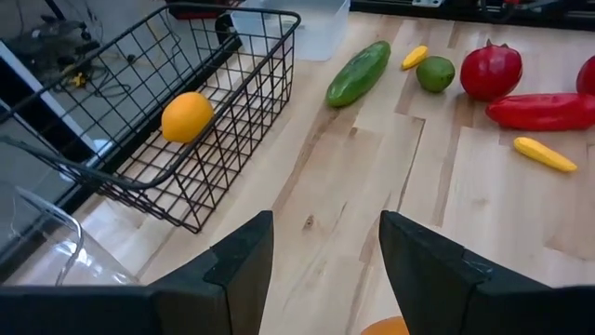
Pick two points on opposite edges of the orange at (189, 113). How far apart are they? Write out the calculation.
Actual size ≈ 7.4 cm
Opposite edges: (165, 138), (205, 98)
Size in pixels = √((205 − 165)² + (138 − 98)²) = 57 px
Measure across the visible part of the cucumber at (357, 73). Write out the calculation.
Actual size ≈ 4.8 cm
Opposite edges: (347, 63), (371, 86)
Size in pixels = √((371 − 347)² + (86 − 63)²) = 33 px
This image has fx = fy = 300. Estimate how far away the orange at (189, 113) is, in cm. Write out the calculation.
Depth = focal length × actual size / size in pixels = 300 × 7.4 / 57 = 38.9 cm
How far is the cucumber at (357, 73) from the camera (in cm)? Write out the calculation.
Depth = focal length × actual size / size in pixels = 300 × 4.8 / 33 = 43.6 cm
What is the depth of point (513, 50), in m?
0.371
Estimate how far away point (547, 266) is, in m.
0.268
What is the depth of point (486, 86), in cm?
38.2
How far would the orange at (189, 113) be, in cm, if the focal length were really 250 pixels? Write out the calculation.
Depth = focal length × actual size / size in pixels = 250 × 7.4 / 57 = 32.5 cm
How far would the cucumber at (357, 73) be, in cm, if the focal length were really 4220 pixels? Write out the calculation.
Depth = focal length × actual size / size in pixels = 4220 × 4.8 / 33 = 613.8 cm
